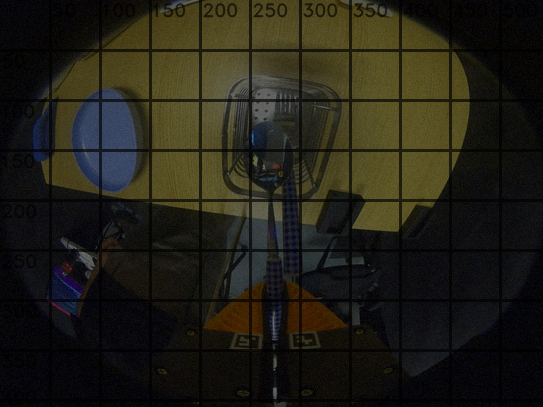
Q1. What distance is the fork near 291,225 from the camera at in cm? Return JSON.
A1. {"estimate_cm": 13.4}

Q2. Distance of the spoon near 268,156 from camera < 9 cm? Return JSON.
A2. {"estimate": false}

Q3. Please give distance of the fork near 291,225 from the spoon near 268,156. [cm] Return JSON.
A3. {"estimate_cm": 6.2}

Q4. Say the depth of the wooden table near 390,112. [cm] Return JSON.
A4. {"estimate_cm": 18.0}

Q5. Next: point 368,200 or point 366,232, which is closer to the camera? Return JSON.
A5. {"estimate": "point 368,200"}

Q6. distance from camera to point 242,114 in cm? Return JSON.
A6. {"estimate_cm": 20.0}

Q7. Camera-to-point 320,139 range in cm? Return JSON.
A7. {"estimate_cm": 21.5}

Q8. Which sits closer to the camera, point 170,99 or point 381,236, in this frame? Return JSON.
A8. {"estimate": "point 170,99"}

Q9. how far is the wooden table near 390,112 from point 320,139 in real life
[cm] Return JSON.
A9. {"estimate_cm": 11.2}

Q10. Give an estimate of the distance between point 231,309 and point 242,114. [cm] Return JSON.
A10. {"estimate_cm": 22.5}

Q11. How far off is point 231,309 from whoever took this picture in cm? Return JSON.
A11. {"estimate_cm": 9.1}

